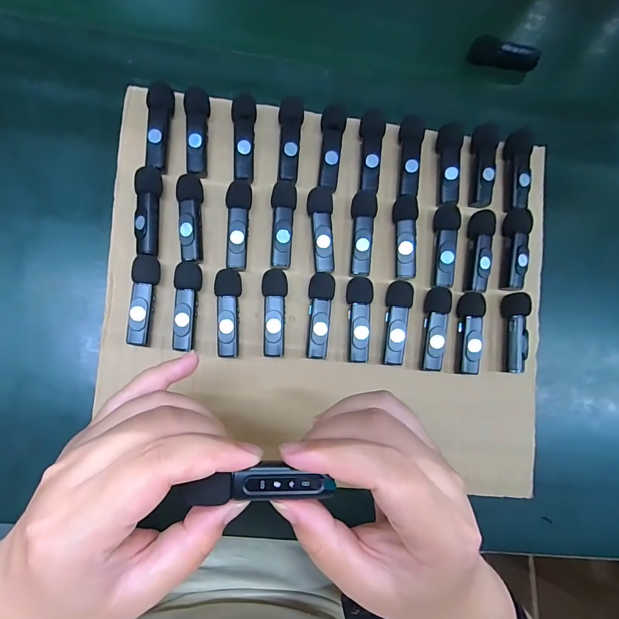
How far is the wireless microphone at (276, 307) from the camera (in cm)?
27.6
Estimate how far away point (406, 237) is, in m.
0.278
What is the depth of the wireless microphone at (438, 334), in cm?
28.5
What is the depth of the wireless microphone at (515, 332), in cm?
29.2
